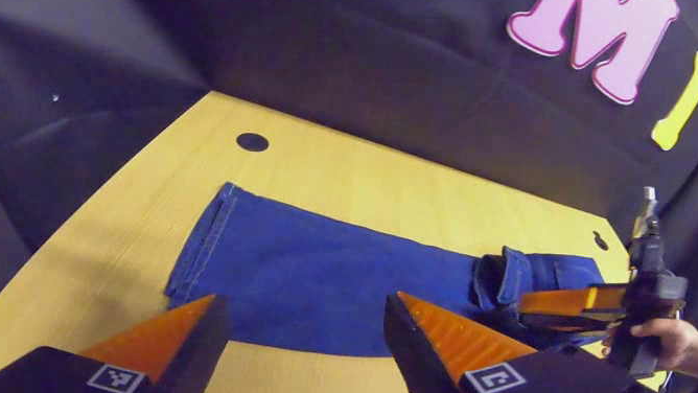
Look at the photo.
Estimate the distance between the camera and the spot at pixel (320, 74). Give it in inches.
approx. 18.9 inches
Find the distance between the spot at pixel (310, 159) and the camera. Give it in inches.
approx. 19.8 inches
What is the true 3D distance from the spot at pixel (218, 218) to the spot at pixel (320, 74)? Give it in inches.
approx. 11.5 inches
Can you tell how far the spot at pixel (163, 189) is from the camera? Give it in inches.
approx. 14.4 inches
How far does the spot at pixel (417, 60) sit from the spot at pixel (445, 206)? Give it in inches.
approx. 10.4 inches
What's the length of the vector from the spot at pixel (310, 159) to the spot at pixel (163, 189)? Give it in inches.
approx. 8.9 inches
